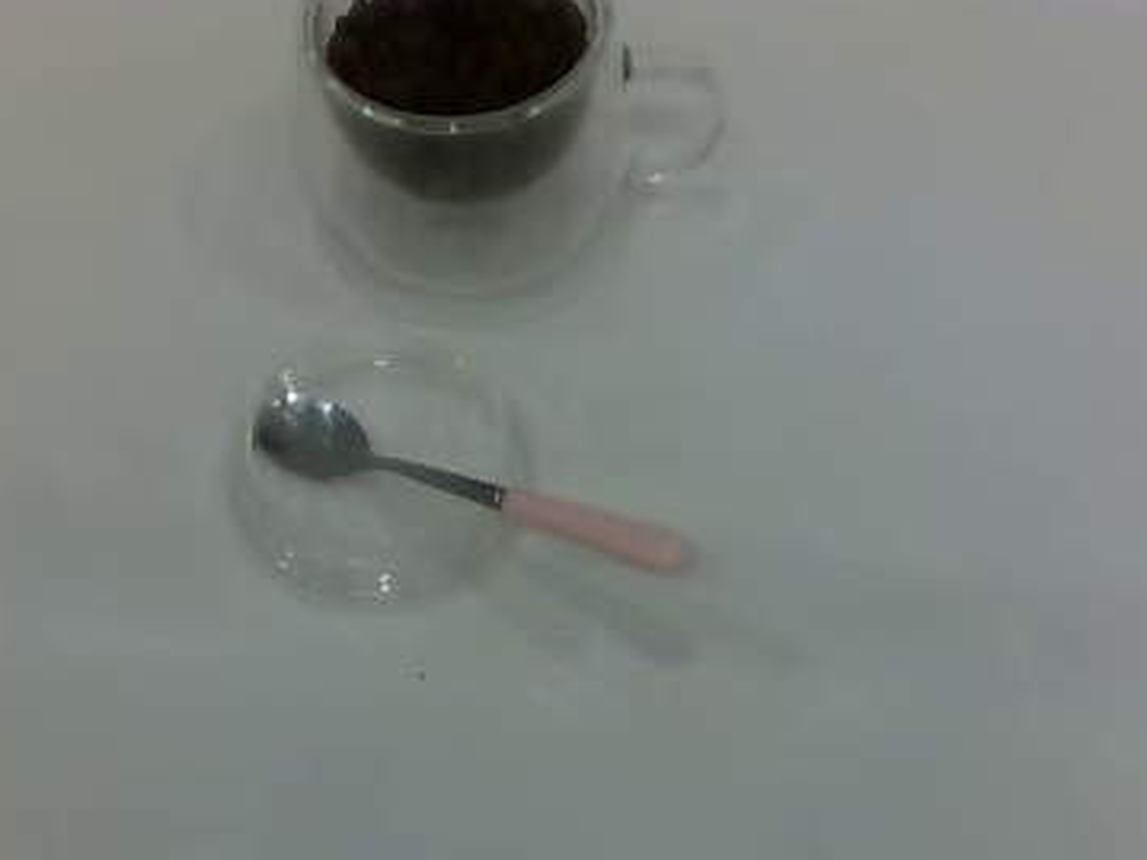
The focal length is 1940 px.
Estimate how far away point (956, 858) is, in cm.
49.7
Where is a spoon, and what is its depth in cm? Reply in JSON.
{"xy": [305, 433], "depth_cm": 56.2}
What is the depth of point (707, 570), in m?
0.540
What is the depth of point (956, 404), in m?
0.563
